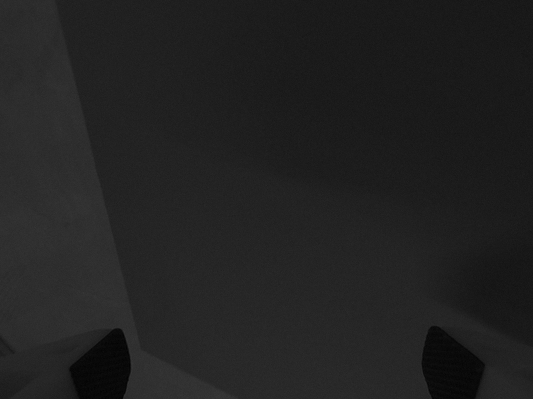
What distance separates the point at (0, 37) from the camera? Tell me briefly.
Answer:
The camera is 215 mm from the point at (0, 37).
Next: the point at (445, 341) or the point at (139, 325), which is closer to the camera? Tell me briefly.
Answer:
The point at (445, 341) is nearer.
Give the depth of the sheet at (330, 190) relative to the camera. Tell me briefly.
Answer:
The depth is 115 mm.
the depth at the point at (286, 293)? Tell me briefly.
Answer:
About 138 mm.
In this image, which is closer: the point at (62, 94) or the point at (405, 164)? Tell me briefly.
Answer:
That would be the point at (405, 164).
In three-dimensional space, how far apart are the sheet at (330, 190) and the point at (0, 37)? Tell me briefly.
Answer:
Around 221 mm, point to point.
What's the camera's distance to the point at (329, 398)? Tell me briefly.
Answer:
Roughly 141 mm.
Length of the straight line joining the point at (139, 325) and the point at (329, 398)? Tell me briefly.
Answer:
Just about 126 mm.
